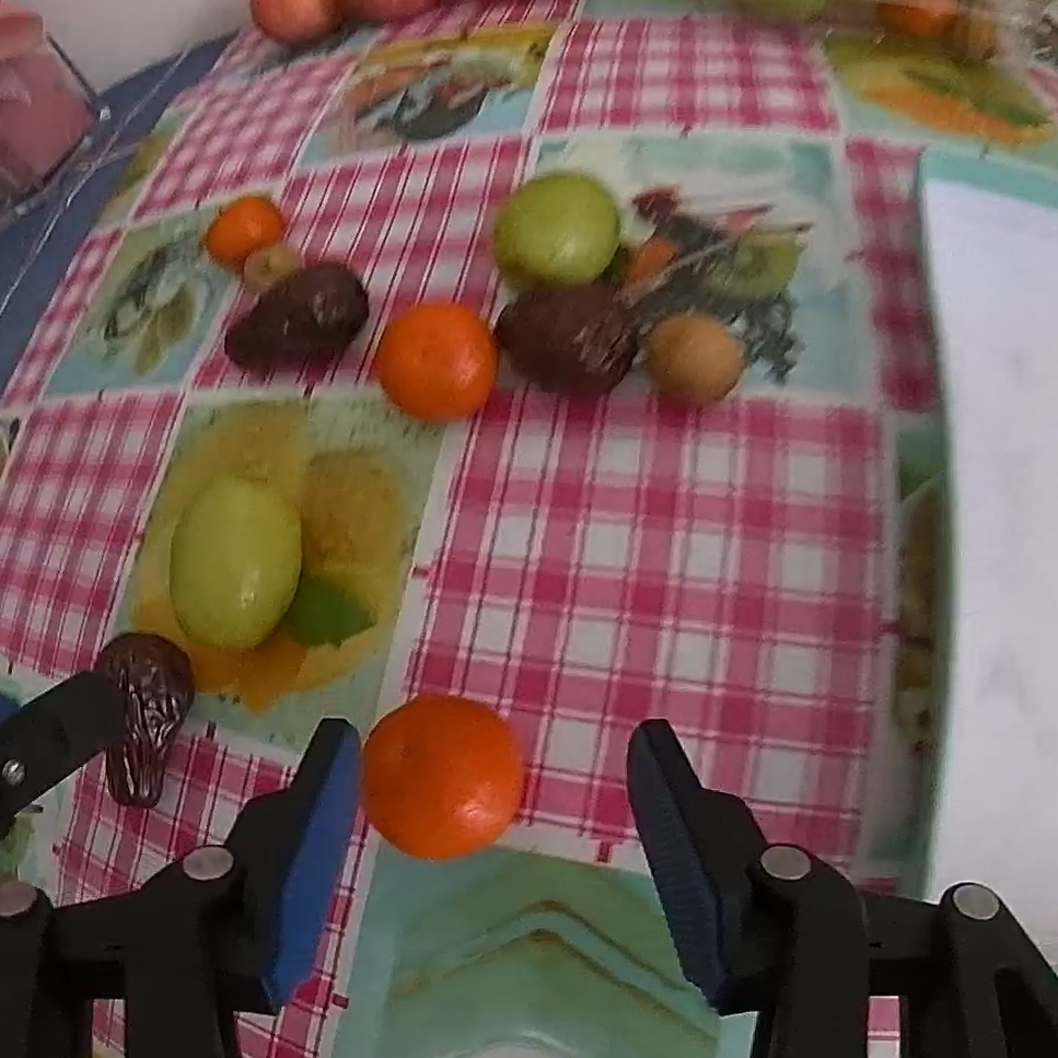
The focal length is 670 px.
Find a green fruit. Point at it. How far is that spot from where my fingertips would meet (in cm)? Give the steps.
Where the fingertips would meet: at (493, 748), depth ≈ 12.9 cm
Green fruit: at (239, 535), depth ≈ 17.4 cm
Forward = object depth − fingertip depth = 17.4 − 12.9 = 4.5 cm
Right of the fingertips ≈ -6.9 cm
Down from the fingertips ≈ -4.4 cm
Total distance = √(forward² + right² + down²) = √(4.5² + (-6.9)² + (-4.4)²) = 9.3 cm
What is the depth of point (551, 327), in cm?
17.4
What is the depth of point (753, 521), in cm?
16.7
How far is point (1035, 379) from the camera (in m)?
0.147
